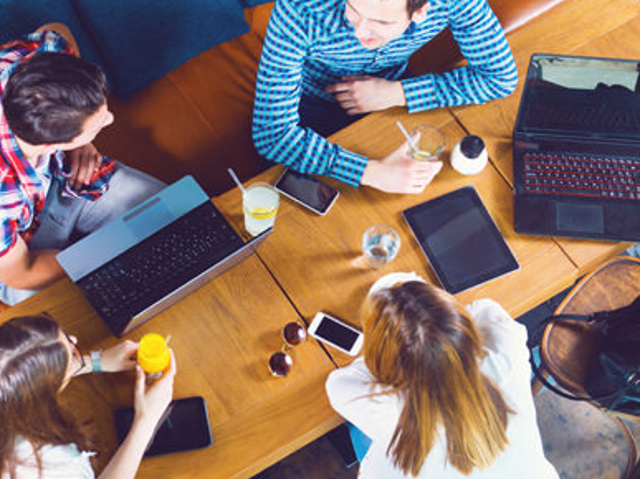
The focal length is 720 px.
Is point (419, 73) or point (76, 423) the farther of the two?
point (419, 73)

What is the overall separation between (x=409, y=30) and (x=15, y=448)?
1371mm

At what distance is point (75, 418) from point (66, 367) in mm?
131

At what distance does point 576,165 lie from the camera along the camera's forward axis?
1776 millimetres

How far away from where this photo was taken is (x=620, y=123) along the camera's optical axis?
1.77 meters

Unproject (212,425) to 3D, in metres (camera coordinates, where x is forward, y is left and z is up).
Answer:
(1.53, 0.23, -0.40)

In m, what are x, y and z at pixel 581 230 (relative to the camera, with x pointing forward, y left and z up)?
(1.72, -0.62, 0.02)

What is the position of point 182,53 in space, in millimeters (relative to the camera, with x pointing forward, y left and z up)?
(2253, 431, 582)

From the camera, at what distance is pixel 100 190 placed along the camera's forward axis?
6.57 ft

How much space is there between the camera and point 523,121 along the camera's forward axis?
1.79m

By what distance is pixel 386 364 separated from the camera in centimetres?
140

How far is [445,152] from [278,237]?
0.48 m

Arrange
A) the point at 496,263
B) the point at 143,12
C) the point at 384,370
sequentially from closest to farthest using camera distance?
the point at 384,370, the point at 496,263, the point at 143,12

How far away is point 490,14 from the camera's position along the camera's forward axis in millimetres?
1848

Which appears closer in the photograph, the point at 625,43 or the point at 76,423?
the point at 76,423

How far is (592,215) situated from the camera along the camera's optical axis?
1.74 m

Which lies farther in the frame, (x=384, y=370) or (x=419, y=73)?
(x=419, y=73)

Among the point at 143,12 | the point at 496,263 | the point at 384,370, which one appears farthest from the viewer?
the point at 143,12

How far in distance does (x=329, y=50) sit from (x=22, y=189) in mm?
844

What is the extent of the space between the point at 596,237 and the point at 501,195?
0.78ft

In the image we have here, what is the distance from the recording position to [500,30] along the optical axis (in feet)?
6.08

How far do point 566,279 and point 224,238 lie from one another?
2.65 ft

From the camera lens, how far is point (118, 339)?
1.60 meters
